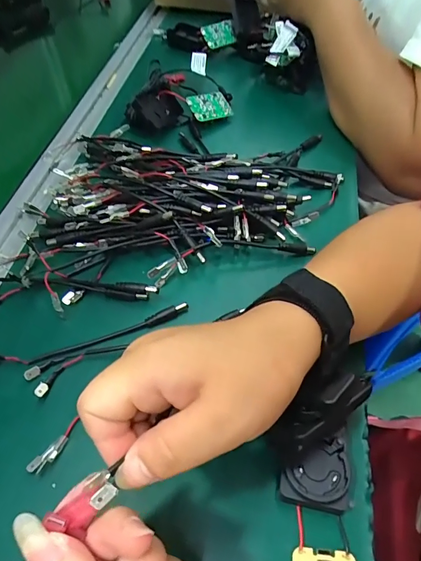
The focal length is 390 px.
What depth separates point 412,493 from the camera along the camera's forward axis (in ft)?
1.024

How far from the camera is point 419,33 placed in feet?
1.170

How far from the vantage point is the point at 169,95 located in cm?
44.6

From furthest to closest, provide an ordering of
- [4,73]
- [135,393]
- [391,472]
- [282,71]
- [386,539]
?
[4,73] → [282,71] → [391,472] → [386,539] → [135,393]

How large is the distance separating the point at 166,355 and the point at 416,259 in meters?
0.185

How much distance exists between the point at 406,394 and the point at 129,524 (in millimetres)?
970

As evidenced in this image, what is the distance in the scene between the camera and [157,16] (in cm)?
65.6

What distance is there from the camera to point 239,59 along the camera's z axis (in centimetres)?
56.0

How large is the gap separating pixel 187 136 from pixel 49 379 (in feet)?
0.989

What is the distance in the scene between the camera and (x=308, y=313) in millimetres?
194

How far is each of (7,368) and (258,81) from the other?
1.552ft

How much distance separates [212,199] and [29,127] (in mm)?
1216

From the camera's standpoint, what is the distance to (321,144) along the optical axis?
0.445 meters

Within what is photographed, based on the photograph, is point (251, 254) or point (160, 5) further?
point (160, 5)

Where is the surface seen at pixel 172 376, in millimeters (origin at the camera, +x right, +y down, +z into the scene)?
(-16, 39, 156)

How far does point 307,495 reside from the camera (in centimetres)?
22.0

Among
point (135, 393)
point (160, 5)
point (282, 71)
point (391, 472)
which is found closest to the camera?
point (135, 393)

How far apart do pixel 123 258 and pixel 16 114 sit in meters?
1.199

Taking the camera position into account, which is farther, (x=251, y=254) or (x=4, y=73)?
(x=4, y=73)

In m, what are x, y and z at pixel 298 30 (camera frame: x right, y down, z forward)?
(0.104, -0.297, 0.459)

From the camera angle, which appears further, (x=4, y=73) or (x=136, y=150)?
(x=4, y=73)

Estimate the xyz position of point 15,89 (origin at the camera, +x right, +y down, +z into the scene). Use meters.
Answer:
(-0.607, -0.593, 1.200)

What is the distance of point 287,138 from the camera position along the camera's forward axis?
0.520 metres
